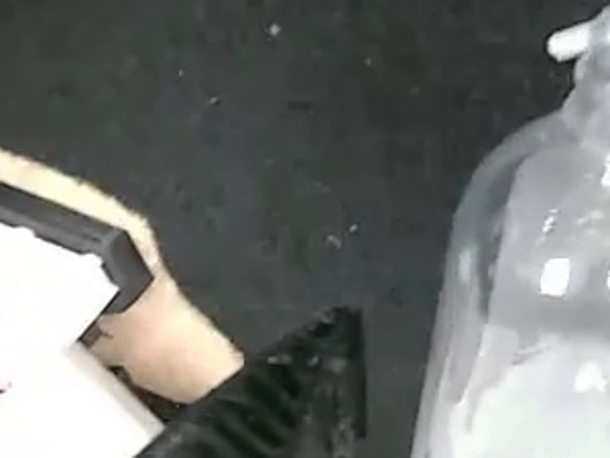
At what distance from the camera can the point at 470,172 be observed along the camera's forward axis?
5.76 inches

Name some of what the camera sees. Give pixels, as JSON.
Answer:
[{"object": "uncapped bottle", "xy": [574, 408]}, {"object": "clear bottle", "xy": [574, 349]}]

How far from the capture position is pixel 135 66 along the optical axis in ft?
0.53

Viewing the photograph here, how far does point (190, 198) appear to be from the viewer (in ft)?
0.57

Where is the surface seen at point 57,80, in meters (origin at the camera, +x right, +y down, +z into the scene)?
(-0.043, -0.026, 0.170)

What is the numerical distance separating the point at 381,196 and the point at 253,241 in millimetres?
30

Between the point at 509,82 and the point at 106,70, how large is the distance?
70 mm

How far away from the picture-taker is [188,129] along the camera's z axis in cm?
16.5

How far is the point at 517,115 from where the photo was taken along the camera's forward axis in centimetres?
13.7

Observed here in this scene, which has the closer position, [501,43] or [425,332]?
[501,43]

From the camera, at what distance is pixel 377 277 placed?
16.8 centimetres

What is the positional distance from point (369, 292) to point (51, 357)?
0.07 m

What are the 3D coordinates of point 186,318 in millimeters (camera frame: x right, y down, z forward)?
(-24, 19, 197)

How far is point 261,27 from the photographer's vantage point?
0.480 feet

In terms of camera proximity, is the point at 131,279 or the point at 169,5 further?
the point at 131,279

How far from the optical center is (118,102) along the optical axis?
0.17 meters
